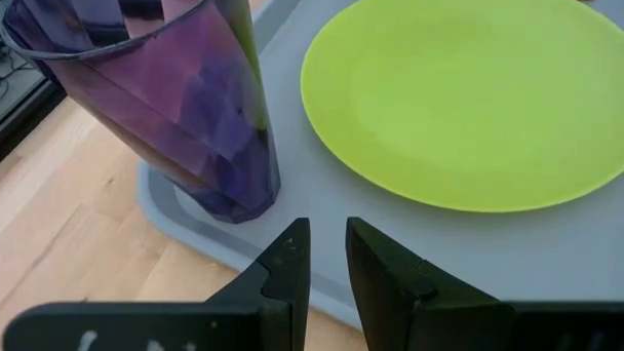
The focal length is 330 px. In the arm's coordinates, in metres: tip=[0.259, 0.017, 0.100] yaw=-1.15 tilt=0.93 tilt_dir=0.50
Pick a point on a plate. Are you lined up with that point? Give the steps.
Plate: at (463, 83)
Where the gripper would land, going straight down: (334, 303)
Gap right in the picture ~ 0.114 m
Gap up in the picture ~ 0.167 m
Picture right, in the arm's axes = (cos(yaw), sin(yaw)) = (cos(-1.15), sin(-1.15)) = (0.408, -0.913)
Picture up, in the arm's axes = (-sin(yaw), cos(yaw)) = (0.913, 0.408)
Move = gap right * picture right + gap up * picture up = 0.114 * (0.408, -0.913) + 0.167 * (0.913, 0.408) = (0.199, -0.036) m
New position = tip + move = (0.259, 0.017) + (0.199, -0.036) = (0.458, -0.019) m
Length of the move = sqrt(0.199**2 + (-0.036)**2) = 0.202 m
Lined up (within 0.02 m)? 0.202 >= 0.02, so no
